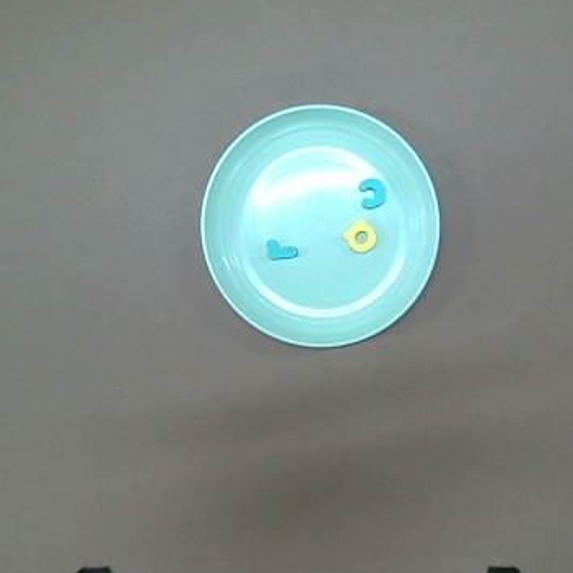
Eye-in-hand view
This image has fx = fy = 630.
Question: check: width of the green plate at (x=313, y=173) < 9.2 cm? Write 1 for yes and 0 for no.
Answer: 0

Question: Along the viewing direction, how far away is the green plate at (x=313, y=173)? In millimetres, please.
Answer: around 532 mm

